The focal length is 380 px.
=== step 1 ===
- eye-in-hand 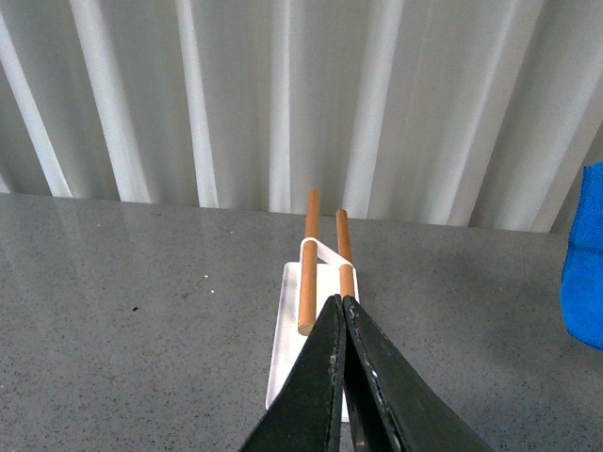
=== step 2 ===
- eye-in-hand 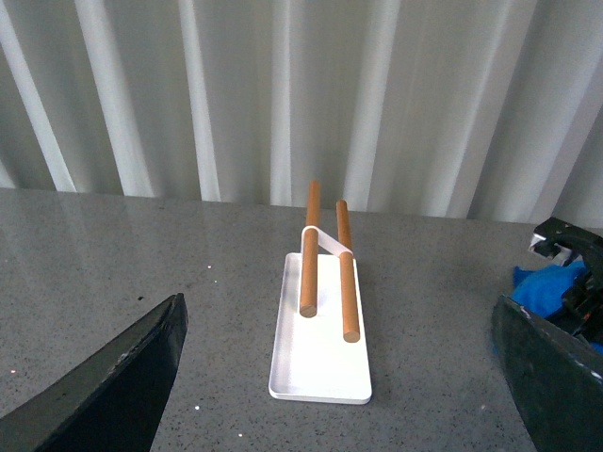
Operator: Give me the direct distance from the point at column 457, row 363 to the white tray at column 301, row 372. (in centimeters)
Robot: 18.2 cm.
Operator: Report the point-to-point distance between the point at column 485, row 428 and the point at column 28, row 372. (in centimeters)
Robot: 47.7 cm.
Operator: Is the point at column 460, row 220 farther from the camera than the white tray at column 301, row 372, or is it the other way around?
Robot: The point at column 460, row 220.
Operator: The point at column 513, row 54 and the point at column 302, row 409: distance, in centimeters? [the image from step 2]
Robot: 57.4 cm.
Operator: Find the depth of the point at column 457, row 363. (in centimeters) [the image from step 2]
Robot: 43.4 cm.
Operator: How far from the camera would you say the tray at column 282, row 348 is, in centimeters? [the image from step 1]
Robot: 44.3 cm.
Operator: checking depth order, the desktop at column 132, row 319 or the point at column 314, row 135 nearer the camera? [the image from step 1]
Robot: The desktop at column 132, row 319.
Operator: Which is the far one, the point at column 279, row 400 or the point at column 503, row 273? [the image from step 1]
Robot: The point at column 503, row 273.
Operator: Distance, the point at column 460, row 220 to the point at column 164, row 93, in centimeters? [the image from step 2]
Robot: 60.0 cm.
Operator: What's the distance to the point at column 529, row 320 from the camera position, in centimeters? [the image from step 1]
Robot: 51.2 cm.
